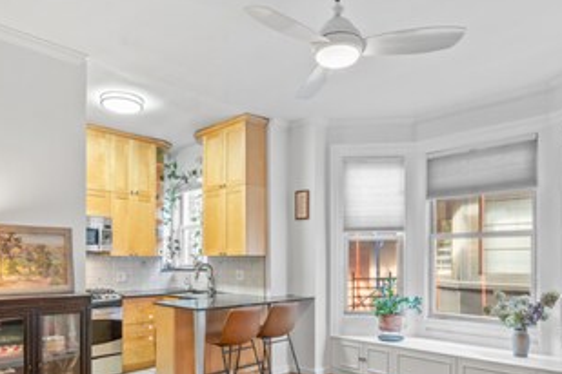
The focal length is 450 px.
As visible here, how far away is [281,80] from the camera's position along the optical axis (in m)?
3.89

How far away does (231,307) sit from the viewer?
3.77 metres

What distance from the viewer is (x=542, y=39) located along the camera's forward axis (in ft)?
10.8

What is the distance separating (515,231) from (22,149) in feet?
13.2

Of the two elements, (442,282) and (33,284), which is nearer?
(33,284)

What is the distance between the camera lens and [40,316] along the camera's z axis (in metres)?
2.59

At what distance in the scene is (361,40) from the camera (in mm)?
2517

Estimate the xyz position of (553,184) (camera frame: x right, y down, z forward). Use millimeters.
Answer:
(2219, 23, 3896)

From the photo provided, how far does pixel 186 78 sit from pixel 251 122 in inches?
44.7

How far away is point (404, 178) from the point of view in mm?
4852

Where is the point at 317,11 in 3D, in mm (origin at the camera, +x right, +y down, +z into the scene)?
(191, -977, 2809)

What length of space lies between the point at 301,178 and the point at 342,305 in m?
1.44

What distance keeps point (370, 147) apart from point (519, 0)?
2.22m

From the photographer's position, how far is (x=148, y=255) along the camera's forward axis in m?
5.46

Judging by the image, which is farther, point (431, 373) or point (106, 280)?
point (106, 280)

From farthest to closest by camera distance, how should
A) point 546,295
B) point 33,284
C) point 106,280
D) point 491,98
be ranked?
1. point 106,280
2. point 491,98
3. point 546,295
4. point 33,284

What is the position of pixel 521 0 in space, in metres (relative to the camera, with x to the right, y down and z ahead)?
(1.33, -1.01, 2.83)

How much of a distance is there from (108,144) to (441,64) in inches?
143

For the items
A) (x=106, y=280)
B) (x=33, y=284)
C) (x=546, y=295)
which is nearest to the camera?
(x=33, y=284)

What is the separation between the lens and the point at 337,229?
4823mm

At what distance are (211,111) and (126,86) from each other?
97 cm

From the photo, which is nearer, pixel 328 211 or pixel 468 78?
pixel 468 78

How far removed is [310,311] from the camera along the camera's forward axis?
459 cm
